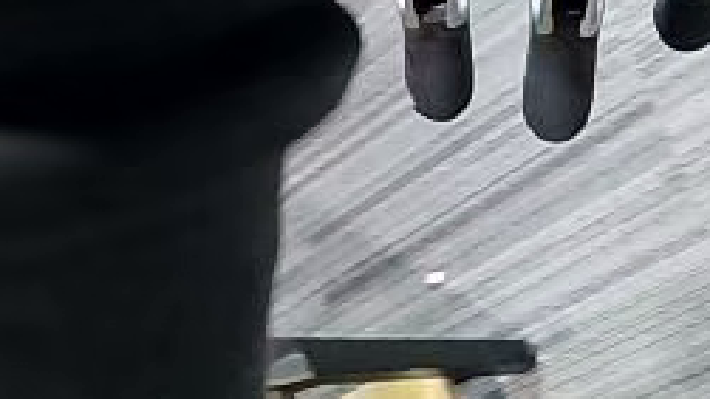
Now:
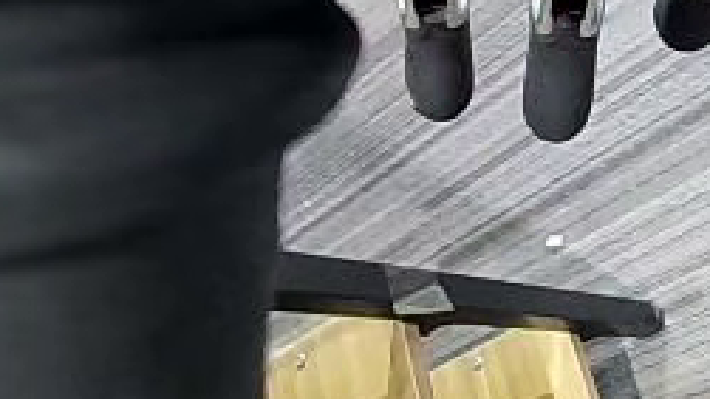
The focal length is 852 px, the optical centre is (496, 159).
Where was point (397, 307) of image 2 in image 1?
hidden
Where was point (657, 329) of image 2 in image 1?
[530, 366]
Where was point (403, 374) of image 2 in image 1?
out of view
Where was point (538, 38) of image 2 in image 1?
on the gripper
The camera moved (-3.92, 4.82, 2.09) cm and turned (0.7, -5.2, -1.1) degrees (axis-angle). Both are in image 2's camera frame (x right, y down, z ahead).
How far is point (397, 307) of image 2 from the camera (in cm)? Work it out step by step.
Match in image 1: hidden, so can't triangulate
Depth: about 48.2 cm
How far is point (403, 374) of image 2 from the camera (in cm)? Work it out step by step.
Match in image 1: out of view, so can't triangulate
Depth: about 49.5 cm
